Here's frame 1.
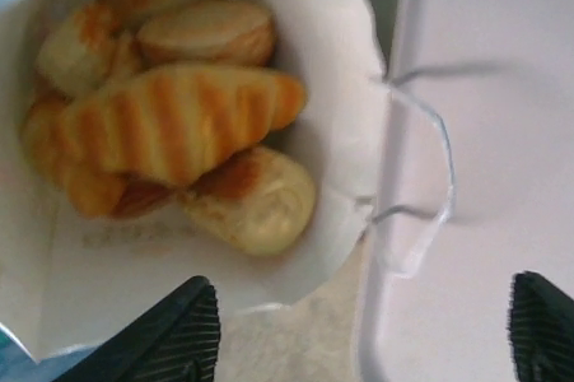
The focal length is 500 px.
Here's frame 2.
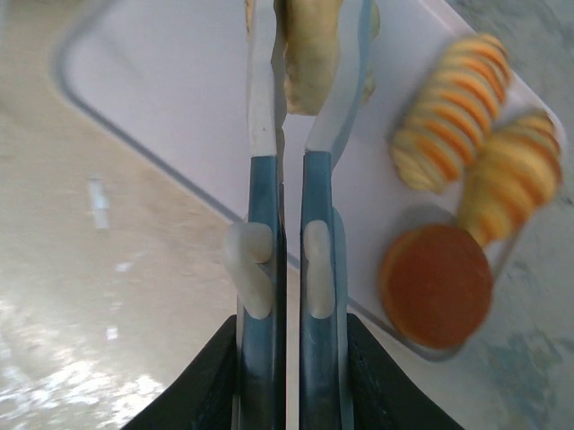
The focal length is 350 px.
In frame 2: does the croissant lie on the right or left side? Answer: Right
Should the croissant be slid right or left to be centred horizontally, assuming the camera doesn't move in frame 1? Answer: Right
